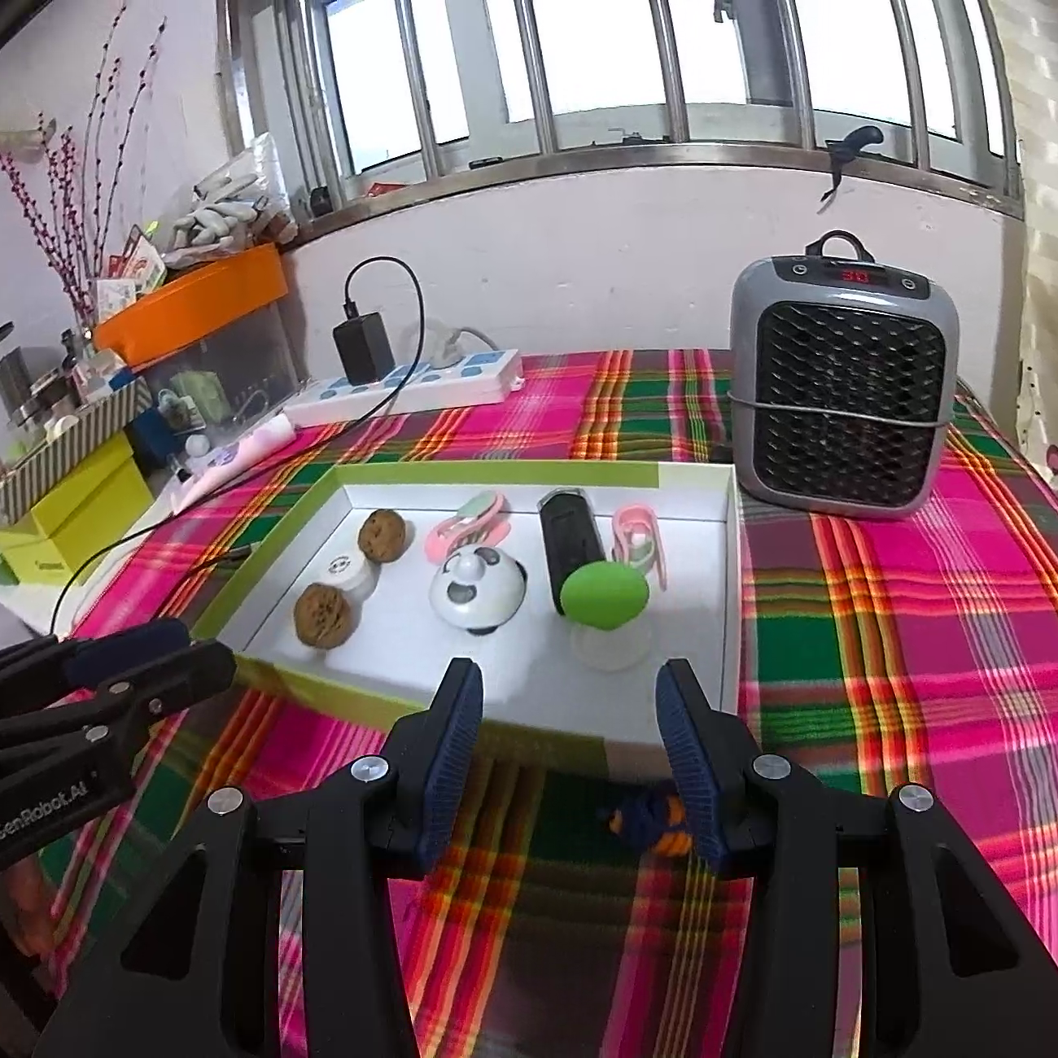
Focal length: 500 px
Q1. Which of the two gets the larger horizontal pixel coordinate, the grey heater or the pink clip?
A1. the grey heater

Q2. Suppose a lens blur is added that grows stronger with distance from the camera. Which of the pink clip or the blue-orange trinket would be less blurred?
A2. the blue-orange trinket

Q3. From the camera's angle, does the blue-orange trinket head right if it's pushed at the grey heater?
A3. yes

